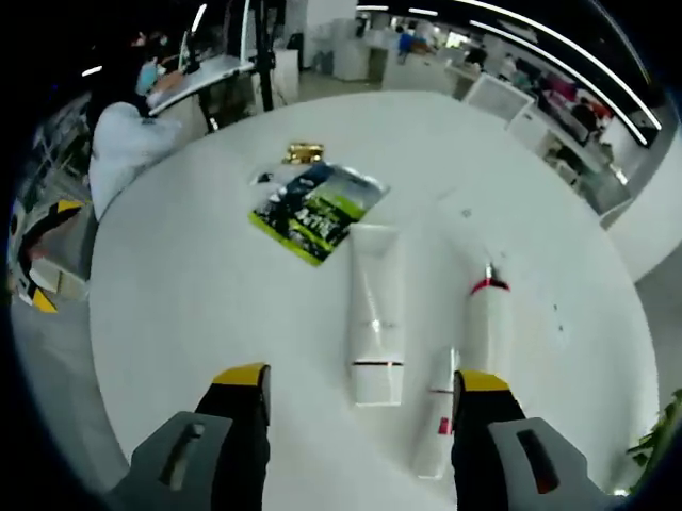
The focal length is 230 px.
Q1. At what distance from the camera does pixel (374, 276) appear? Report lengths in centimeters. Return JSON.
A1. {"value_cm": 22.6}

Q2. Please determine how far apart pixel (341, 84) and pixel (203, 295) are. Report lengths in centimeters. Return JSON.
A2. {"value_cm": 362.0}

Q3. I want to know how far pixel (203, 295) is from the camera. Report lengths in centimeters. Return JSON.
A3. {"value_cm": 20.1}

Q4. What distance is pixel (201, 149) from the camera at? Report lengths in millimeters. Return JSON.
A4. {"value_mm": 338}

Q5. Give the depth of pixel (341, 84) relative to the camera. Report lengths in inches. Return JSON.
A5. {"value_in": 100.5}

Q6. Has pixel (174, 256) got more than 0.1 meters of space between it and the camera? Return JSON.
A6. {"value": true}

